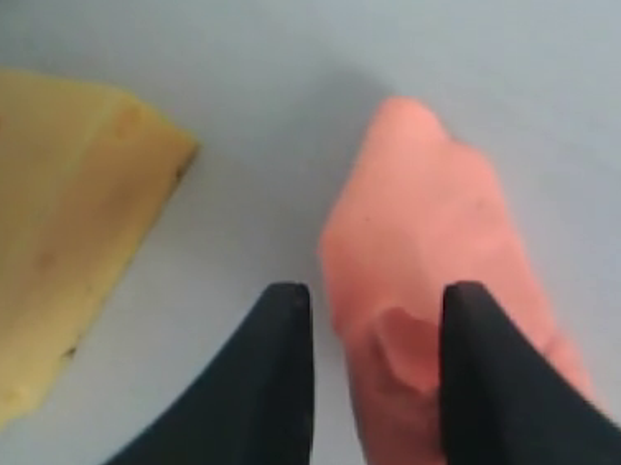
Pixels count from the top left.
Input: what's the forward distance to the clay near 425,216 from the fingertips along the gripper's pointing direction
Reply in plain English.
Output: Roughly 3.1cm.
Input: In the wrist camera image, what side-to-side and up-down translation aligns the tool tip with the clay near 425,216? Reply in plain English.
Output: 0.9cm to the right and 0.5cm up in the gripper's frame.
